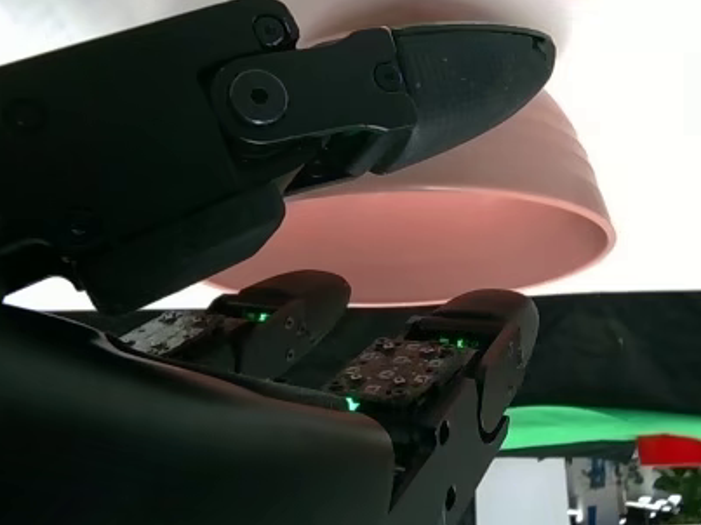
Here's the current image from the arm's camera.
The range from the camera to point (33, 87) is 76 millimeters.
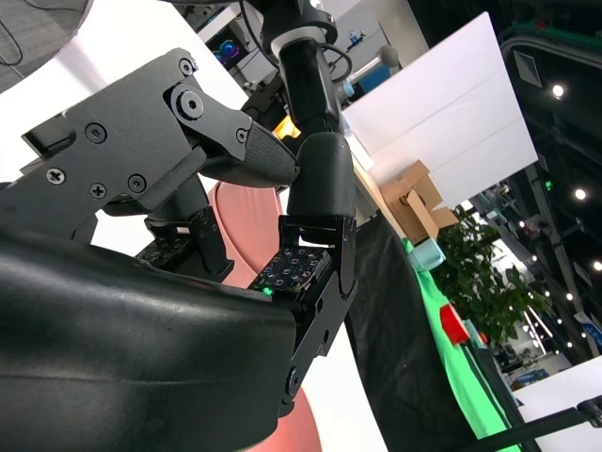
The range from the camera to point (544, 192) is 4677 millimeters.
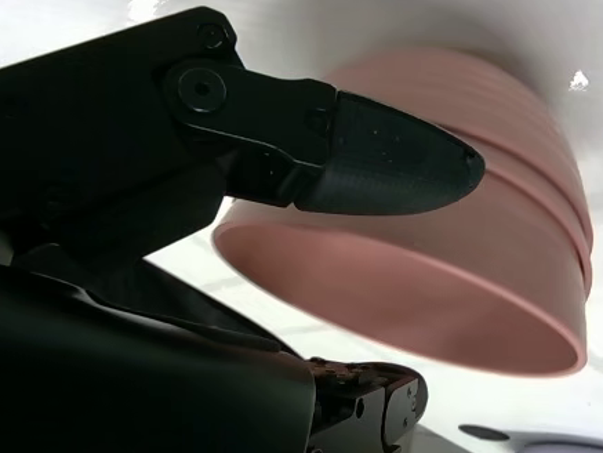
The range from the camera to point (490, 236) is 126 millimeters.
